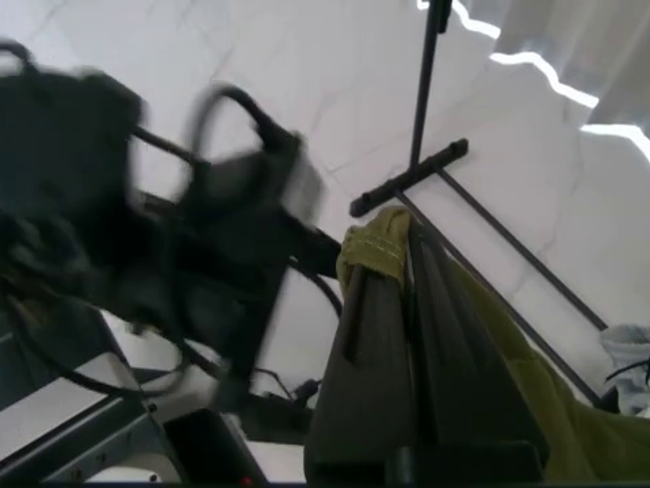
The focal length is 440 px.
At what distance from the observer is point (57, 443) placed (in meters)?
0.481

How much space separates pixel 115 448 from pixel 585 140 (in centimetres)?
134.8

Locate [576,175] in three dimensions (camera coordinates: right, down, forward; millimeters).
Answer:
(704, -193, 1166)

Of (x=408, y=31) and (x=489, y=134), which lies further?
(x=408, y=31)

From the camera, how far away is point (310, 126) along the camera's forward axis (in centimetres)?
134.4

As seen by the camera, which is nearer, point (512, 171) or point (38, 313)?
point (38, 313)

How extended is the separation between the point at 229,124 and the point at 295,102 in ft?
0.716

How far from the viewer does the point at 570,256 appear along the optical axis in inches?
41.14

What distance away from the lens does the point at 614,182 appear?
1145 millimetres

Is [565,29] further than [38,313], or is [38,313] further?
[565,29]

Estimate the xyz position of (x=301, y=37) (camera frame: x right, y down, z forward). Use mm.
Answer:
(-82, -735, 1559)

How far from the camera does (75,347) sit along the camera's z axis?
0.540m

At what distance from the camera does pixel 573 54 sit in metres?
1.239

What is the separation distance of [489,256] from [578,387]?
352 mm

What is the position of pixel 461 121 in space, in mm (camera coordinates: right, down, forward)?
(415, -374, 1300)

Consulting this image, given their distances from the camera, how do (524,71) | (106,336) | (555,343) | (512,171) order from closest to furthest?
(106,336) → (555,343) → (512,171) → (524,71)

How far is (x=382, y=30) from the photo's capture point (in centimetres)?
154.6

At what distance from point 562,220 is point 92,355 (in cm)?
107.7

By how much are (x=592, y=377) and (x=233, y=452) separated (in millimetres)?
752

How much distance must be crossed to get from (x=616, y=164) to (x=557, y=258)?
15.10 inches

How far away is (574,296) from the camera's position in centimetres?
98.4

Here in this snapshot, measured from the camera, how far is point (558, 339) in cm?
94.3

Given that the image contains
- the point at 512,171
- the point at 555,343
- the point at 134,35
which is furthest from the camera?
the point at 134,35
